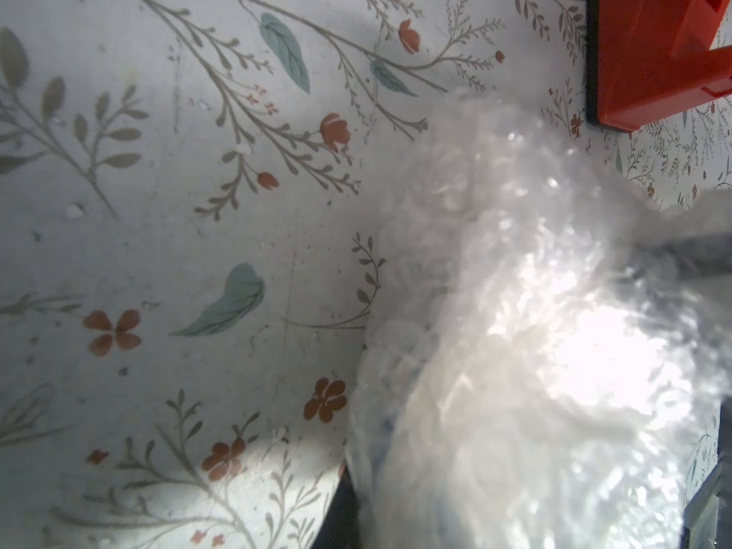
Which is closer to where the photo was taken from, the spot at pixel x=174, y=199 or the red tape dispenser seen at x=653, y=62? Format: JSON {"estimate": "spot at pixel x=174, y=199"}
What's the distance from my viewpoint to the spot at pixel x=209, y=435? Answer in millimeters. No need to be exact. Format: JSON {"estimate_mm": 101}
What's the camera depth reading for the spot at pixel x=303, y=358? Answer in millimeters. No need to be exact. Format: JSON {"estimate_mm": 114}
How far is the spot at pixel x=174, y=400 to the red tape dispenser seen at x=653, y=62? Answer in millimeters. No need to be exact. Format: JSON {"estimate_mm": 277}
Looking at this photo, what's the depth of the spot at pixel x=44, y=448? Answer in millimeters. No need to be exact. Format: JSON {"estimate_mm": 83}
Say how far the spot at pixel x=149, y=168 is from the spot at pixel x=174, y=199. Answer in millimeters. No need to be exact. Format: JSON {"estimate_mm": 9}
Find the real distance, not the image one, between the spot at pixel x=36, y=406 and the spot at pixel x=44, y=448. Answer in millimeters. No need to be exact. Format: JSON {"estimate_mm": 10}
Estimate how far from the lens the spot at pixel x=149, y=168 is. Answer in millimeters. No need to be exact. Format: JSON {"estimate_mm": 89}
